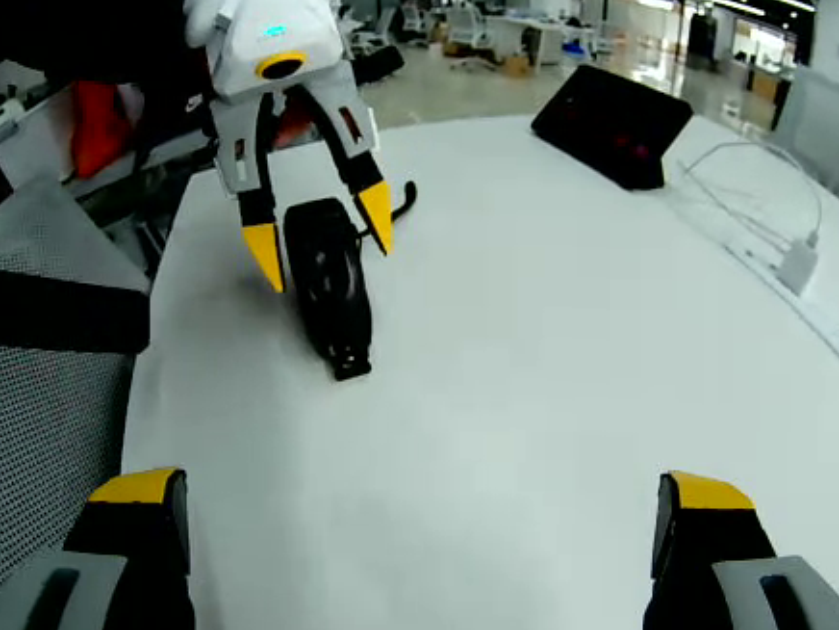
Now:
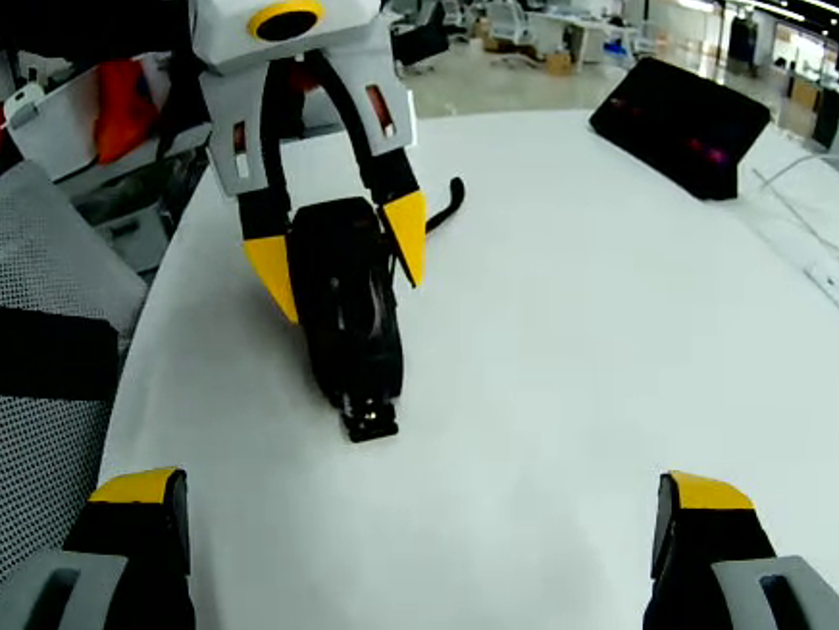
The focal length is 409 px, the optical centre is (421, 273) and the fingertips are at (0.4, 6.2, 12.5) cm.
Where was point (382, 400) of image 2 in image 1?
[358, 346]
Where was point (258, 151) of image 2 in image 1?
[253, 159]
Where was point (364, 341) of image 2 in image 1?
[342, 301]
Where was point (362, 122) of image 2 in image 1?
[338, 133]
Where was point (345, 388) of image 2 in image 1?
[329, 338]
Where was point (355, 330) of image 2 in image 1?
[336, 292]
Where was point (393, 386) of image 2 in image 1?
[365, 336]
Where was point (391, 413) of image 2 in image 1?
[365, 355]
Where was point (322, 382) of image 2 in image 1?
[310, 334]
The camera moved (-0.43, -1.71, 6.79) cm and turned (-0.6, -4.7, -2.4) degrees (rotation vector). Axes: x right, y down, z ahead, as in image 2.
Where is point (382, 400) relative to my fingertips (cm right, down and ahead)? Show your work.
Same point in image 1: (358, 346)
Lens distortion: small
Corrected for the turn = (358, 346) rotated by (0.6, 4.7, 2.4) degrees = (389, 339)
Parallax in y = 339 − 400 = -61 px
Pixels from centre = 339 − 273 = 66 px
Depth = (focal length × move down − pixels from centre × move ahead) ÷ parallax = (409 × (-1.71) − 66 × 6.79) ÷ (-61) = (-699.39 − 448.14) ÷ (-61) = -1147.53 ÷ (-61) = 18.8 cm
Right of the camera ≈ -1.9 cm
Down from the camera ≈ 6.1 cm
Offset = (right, down, depth) − fingertips = (-1.9, 6.1, 18.8) − (0.4, 6.2, 12.5) = (-2.3, -0.1, 6.3) cm
Is that point where the fingertips would close? no
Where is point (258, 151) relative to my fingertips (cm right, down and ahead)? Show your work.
Same point in image 1: (253, 159)
Lens distortion: too large to triangulate
Depth by eye ≈ 17.2 cm
Right of the camera ≈ -7.5 cm
Down from the camera ≈ -5.7 cm
Offset = (right, down, depth) − fingertips = (-7.5, -5.7, 17.2) − (0.4, 6.2, 12.5) = (-7.9, -11.9, 4.7) cm
Is that point where the fingertips would close? no
